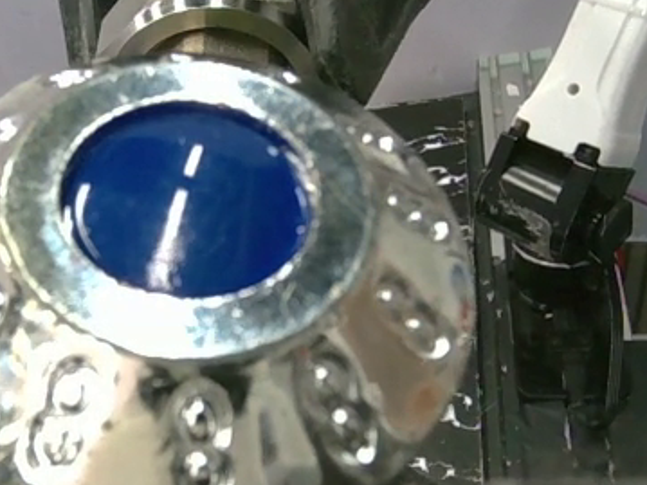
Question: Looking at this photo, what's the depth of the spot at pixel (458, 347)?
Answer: Approx. 4.6 cm.

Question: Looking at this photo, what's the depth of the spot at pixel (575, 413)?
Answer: Approx. 55.3 cm.

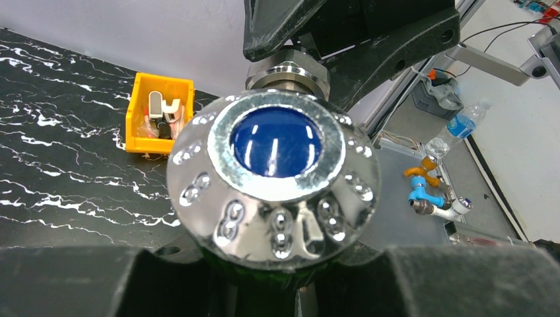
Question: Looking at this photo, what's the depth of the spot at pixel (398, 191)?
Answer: Approx. 74.6 cm.

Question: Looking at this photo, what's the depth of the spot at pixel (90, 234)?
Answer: Approx. 45.3 cm.

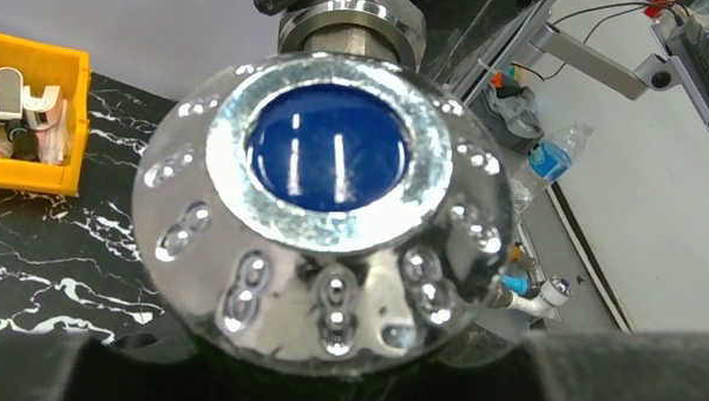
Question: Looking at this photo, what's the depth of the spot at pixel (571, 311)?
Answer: Approx. 226.0 cm.

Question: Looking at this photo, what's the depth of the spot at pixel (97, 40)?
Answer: Approx. 68.2 cm.

